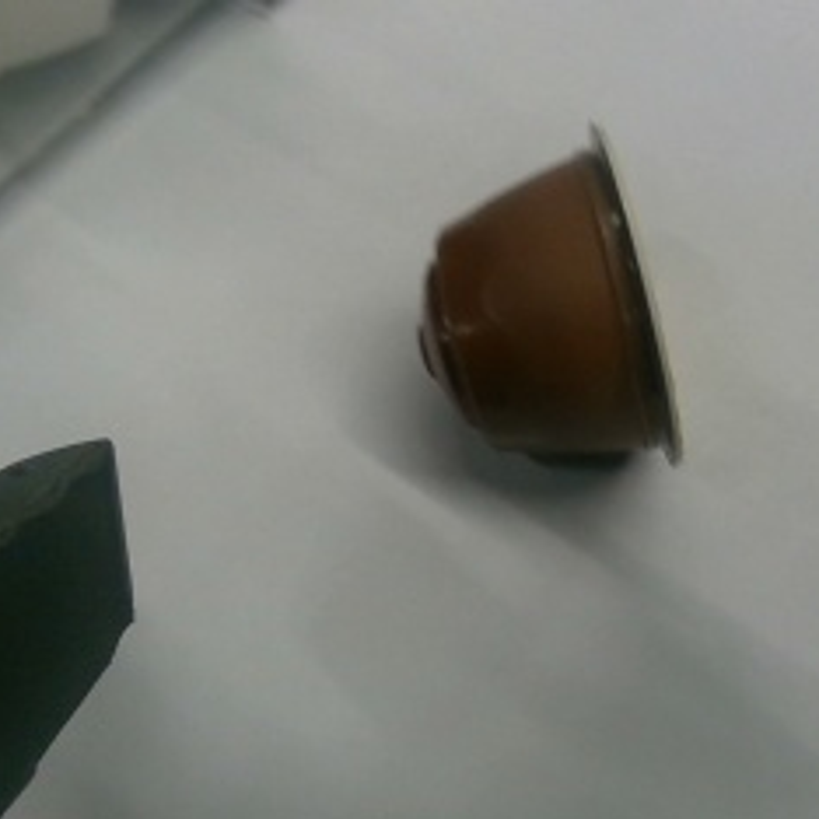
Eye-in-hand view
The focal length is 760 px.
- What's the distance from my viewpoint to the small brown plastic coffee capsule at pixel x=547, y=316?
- 10.4 centimetres
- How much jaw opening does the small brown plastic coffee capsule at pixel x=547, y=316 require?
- 3.5 centimetres
